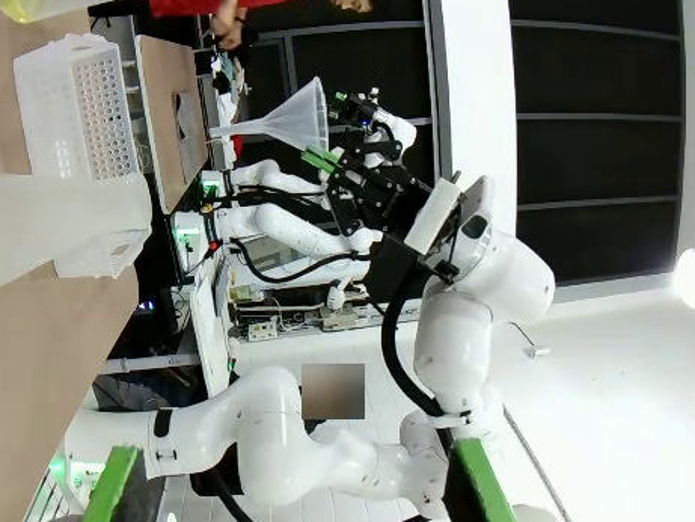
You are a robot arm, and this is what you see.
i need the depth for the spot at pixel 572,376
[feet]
13.4 ft
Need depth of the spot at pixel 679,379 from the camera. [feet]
12.7 ft
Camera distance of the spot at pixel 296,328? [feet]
16.4 ft
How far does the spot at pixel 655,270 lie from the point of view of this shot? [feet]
18.1 ft
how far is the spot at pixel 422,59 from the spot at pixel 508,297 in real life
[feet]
14.7 ft
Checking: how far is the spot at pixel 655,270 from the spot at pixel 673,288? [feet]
1.0 ft
